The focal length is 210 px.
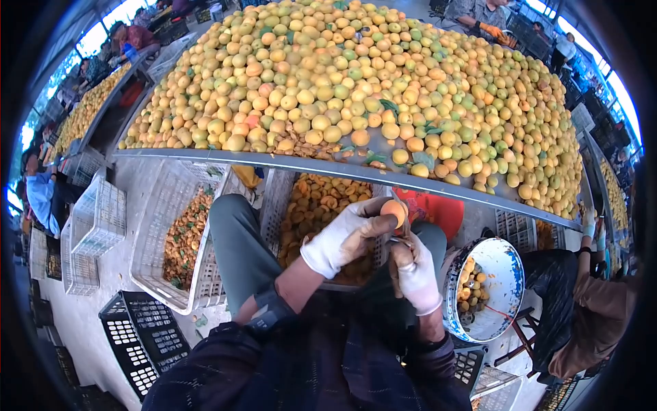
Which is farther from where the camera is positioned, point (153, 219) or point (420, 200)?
point (420, 200)

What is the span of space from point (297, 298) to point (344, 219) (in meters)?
0.131

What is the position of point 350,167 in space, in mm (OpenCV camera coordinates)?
(46, -80, 409)

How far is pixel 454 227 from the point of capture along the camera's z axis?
0.744 m

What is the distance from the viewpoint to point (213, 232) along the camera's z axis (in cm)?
40.0

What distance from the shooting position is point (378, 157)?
1.548 ft

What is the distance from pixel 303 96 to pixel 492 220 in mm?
1035

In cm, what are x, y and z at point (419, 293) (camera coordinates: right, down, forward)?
(13.0, 12.0, 26.0)

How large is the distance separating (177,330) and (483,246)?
4.367 feet

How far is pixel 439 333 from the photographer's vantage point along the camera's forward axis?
253 millimetres

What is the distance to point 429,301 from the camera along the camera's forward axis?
258 millimetres

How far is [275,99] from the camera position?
1.546ft

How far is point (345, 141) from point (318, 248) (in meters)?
0.304

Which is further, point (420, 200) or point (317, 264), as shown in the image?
point (420, 200)

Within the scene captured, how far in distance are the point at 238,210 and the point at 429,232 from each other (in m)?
0.405

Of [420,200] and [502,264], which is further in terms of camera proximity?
[420,200]

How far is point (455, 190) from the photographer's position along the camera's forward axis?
0.391 metres

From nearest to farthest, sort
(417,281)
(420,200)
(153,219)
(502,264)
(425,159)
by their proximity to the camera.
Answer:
(417,281) < (425,159) < (502,264) < (153,219) < (420,200)

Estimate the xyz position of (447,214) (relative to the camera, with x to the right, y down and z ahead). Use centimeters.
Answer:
(50.0, 2.2, 77.2)

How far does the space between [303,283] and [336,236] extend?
0.083 m

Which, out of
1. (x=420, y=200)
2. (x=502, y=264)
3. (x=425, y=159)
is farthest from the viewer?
(x=420, y=200)

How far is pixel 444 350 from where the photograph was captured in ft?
0.774

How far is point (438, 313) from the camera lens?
0.848 feet
